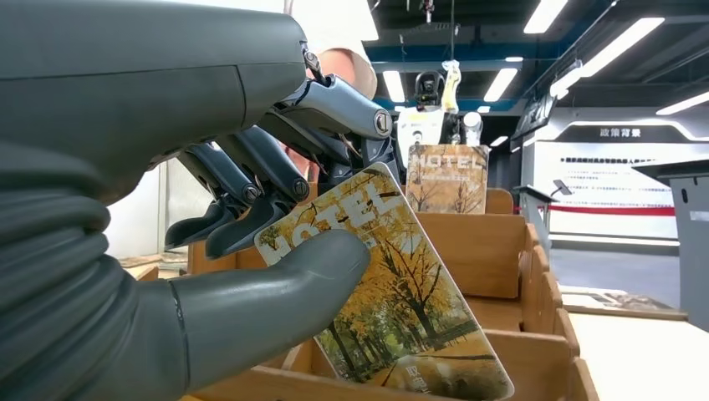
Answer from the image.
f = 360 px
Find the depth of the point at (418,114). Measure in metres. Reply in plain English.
The camera is 2.23 metres from the point at (418,114).
